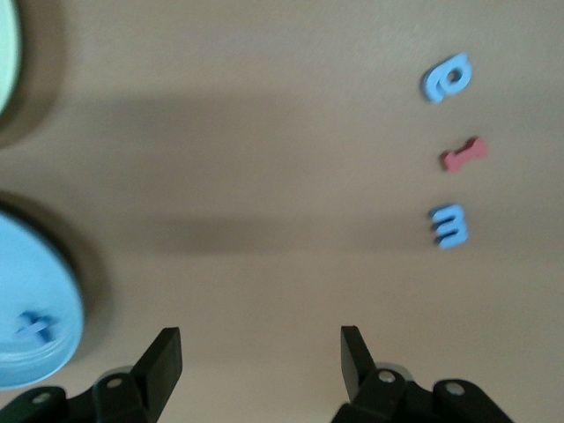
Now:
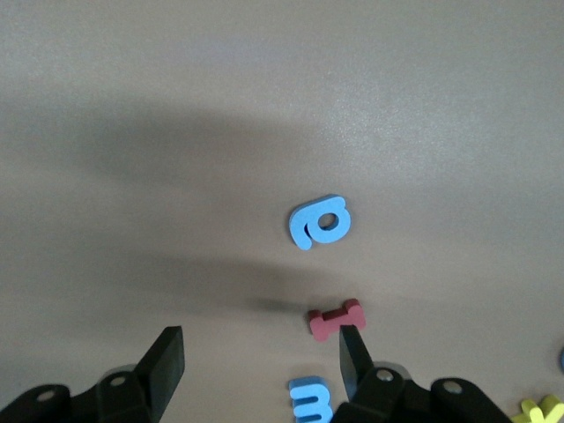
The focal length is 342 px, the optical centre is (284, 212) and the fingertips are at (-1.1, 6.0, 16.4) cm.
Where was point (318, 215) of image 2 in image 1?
[447, 71]
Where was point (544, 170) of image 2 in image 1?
out of view
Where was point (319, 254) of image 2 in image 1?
[448, 104]
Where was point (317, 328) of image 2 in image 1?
[449, 163]
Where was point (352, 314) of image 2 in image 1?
[475, 146]
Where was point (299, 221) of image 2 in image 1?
[432, 80]
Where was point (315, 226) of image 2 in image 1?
[445, 81]
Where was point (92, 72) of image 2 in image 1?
out of view
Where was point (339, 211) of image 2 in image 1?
[463, 65]
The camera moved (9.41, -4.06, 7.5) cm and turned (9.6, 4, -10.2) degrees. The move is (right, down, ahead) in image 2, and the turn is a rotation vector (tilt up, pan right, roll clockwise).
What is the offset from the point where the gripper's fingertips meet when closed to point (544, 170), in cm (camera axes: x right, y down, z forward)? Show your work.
Match in image 1: out of view, so can't triangulate
Depth: about 18.8 cm
Right of the camera: about 14.5 cm
Down from the camera: about -2.4 cm
From the fingertips = (right, down, depth) - fingertips = (14.5, -2.4, 18.8) - (-1.1, 6.0, 16.4) = (15.6, -8.4, 2.4) cm
If I closed now, would that point be between the fingertips? no
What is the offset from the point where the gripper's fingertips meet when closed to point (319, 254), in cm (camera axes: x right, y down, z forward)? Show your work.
Match in image 1: (448, 104)
Lens distortion: small
Without the rotation = (448, 104) rotated by (-9.6, -4, 10.2) degrees = (426, 193)
Disparity in x = 426 - 319 = 107 px
Pixels from centre = 426 - 284 = 142 px
Depth = (focal length * move right - pixels from centre * move ahead) / disparity = (342 * 9.41 - 142 * 7.5) / 107 = (3218.22 - 1065) / 107 = 2153.22 / 107 = 20.1 cm
Right of the camera = (x - centre x) * depth / focal length = (319 - 284) * 20.1 / 342 = 2.1 cm
Down from the camera = (y - centre y) * depth / focal length = (254 - 212) * 20.1 / 342 = 2.5 cm
From the fingertips = (right, down, depth) - fingertips = (2.1, 2.5, 20.1) - (-1.1, 6.0, 16.4) = (3.2, -3.5, 3.7) cm
If I closed now, would that point be between the fingertips? no
